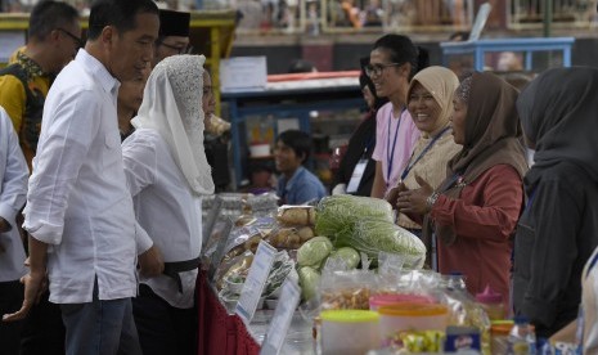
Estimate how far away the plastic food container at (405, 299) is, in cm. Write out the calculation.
Opposite edges: (369, 306), (431, 298)
True size ≈ 15.2 cm
Apparent size = √((431 − 369)² + (306 − 298)²) = 63 px
Focal length ≈ 1760 px
Depth = focal length × true size ÷ apparent size = 1760 × 15.2 ÷ 63 = 424.6 cm
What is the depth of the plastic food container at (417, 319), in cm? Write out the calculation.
Opposite edges: (380, 322), (448, 312)
True size ≈ 15.4 cm
Apparent size = √((448 − 380)² + (322 − 312)²) = 69 px
Depth = focal length × true size ÷ apparent size = 1760 × 15.4 ÷ 69 = 392.8 cm
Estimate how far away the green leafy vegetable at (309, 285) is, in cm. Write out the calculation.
Opposite edges: (307, 265), (310, 300)
True size ≈ 11.0 cm
Apparent size = √((310 − 307)² + (300 − 265)²) = 35 px
Depth = focal length × true size ÷ apparent size = 1760 × 11.0 ÷ 35 = 553.1 cm
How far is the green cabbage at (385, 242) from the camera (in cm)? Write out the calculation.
Opposite edges: (352, 232), (426, 252)
True size ≈ 26.4 cm
Apparent size = √((426 − 352)² + (252 − 232)²) = 77 px
Depth = focal length × true size ÷ apparent size = 1760 × 26.4 ÷ 77 = 603.4 cm
